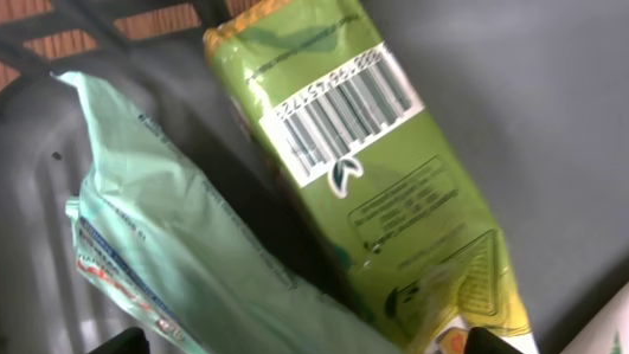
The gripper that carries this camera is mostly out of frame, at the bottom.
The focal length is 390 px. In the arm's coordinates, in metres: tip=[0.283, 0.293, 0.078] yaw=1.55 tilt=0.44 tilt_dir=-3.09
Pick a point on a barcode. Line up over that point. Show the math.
Barcode: pixel (333, 118)
Going straight down, the gripper lands at: (300, 299)
Offset right in the picture: about 0.009 m
Offset up in the picture: about 0.056 m
Picture right, in the arm's axes = (cos(yaw), sin(yaw)) = (cos(1.55), sin(1.55)) = (0.021, 1.000)
Picture up, in the arm's axes = (-sin(yaw), cos(yaw)) = (-1.000, 0.021)
Move = offset right * picture right + offset up * picture up = 0.009 * (0.021, 1.000) + 0.056 * (-1.000, 0.021) = (-0.056, 0.010) m
New position = tip + move = (0.283, 0.293) + (-0.056, 0.010) = (0.227, 0.303) m
Length of the move = sqrt((-0.056)^2 + 0.010^2) = 0.057 m
Lined up before the move (within 0.02 m)? 0.057 >= 0.02, so no
